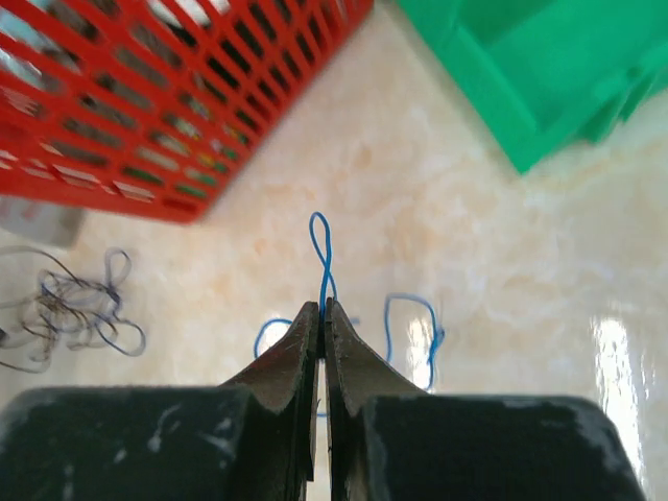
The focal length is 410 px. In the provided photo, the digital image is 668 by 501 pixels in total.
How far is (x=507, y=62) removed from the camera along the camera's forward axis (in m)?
0.293

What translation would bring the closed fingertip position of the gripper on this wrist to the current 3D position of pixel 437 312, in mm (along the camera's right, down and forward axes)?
(76, 20, 134)

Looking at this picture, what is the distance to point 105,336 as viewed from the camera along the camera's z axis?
1.281 feet

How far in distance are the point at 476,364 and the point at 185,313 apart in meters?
0.245

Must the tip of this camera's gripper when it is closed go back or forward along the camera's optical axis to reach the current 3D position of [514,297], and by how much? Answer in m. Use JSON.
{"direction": "forward", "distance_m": 0.118}

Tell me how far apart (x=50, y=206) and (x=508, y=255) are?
435 mm

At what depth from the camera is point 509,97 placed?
0.248 metres

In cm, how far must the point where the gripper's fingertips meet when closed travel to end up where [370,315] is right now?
15.6

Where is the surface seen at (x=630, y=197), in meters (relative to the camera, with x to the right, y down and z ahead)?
(0.186, -0.035, 0.253)

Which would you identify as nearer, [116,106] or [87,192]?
[116,106]

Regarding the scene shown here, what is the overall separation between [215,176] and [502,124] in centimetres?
22.0

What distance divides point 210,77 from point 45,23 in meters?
0.100

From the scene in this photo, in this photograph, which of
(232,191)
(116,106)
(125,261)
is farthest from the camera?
(125,261)

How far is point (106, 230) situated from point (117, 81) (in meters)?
0.231

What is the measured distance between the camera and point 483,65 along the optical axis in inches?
10.13

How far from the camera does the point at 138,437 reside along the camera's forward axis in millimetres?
31

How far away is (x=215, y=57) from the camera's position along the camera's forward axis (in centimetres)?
25.8

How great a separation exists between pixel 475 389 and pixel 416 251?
0.332 ft

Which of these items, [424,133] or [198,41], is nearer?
[198,41]

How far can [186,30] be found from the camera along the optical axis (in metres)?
0.239

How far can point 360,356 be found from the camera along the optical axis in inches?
3.69

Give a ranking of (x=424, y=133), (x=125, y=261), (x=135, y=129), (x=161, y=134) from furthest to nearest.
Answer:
1. (x=125, y=261)
2. (x=424, y=133)
3. (x=161, y=134)
4. (x=135, y=129)

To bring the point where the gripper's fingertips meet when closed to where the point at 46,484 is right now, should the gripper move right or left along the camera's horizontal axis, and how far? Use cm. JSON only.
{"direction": "left", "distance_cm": 1.7}

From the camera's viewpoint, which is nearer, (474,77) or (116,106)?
(116,106)

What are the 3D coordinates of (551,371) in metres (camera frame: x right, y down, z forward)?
(0.135, 0.073, 0.251)

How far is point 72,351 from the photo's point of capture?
15.88 inches

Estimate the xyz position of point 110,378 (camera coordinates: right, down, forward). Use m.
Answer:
(-0.209, 0.116, 0.379)
